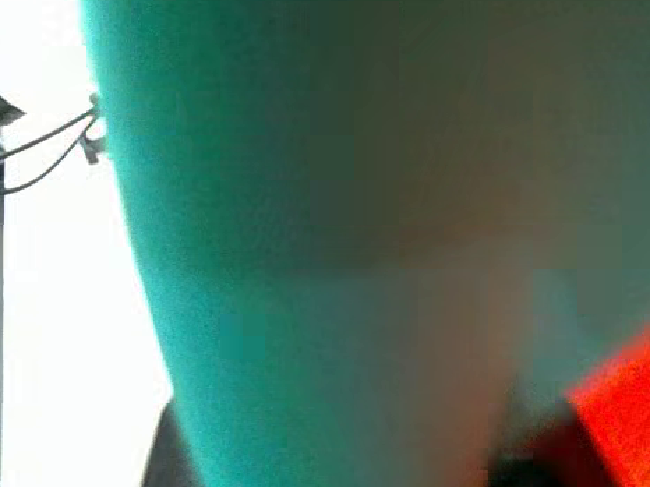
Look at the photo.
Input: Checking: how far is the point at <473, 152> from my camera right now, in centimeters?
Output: The camera is 6.3cm from the point at <473, 152>.
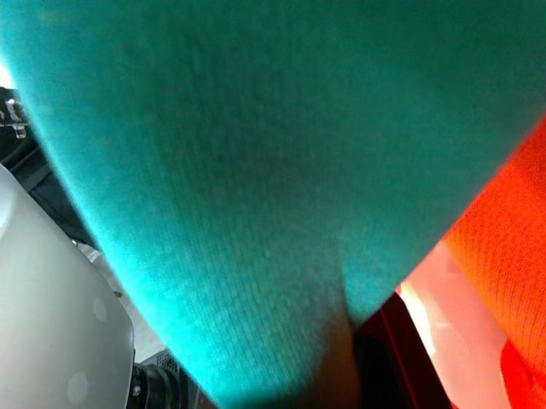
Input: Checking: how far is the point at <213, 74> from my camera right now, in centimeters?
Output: The camera is 4.9cm from the point at <213, 74>.
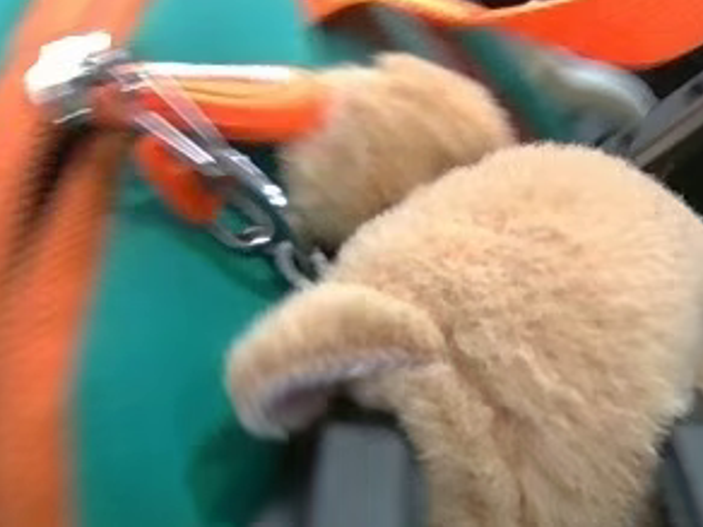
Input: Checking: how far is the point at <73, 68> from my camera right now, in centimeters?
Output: The camera is 10.7cm from the point at <73, 68>.
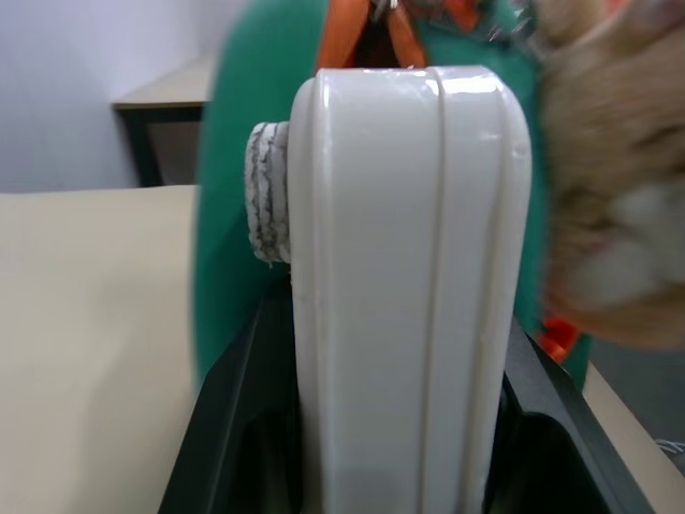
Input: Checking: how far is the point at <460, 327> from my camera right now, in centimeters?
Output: The camera is 5.9cm from the point at <460, 327>.
